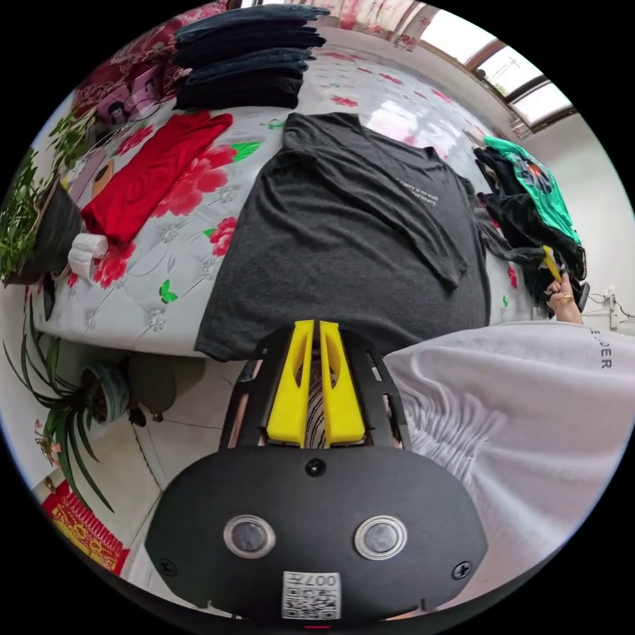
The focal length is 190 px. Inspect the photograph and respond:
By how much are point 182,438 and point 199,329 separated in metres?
1.196

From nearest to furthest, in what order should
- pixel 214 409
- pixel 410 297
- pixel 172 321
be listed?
1. pixel 172 321
2. pixel 410 297
3. pixel 214 409

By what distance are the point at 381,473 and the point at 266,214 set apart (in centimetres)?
31.9

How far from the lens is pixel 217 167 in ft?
0.803

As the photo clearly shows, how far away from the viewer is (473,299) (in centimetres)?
33.4

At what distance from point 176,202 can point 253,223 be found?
0.170m

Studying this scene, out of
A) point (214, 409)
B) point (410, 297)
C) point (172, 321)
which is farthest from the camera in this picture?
point (214, 409)

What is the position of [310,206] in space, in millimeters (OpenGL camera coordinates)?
(-14, 191, -273)

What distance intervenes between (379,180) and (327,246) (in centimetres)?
19.6

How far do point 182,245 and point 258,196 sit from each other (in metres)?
0.147

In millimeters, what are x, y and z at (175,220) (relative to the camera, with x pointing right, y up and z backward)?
(-246, 175, -233)

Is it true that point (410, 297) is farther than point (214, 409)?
No

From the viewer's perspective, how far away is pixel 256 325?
24.4 centimetres

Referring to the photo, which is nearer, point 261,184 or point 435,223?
point 261,184

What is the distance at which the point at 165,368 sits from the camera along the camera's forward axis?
0.627m

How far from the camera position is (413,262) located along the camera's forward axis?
30.6cm

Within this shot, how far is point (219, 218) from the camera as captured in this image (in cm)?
24.9

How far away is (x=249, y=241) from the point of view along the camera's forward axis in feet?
0.813

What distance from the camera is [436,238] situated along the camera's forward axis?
315 mm

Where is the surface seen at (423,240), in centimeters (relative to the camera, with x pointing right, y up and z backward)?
(20.3, 16.0, -31.0)

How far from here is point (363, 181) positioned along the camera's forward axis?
28.8 centimetres

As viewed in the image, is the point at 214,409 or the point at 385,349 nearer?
the point at 385,349

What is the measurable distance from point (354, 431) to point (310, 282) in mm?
225
